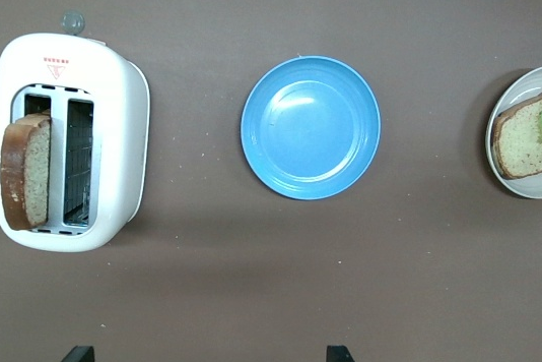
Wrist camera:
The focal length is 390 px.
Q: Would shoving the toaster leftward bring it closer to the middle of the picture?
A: No
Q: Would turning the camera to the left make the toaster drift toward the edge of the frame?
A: No
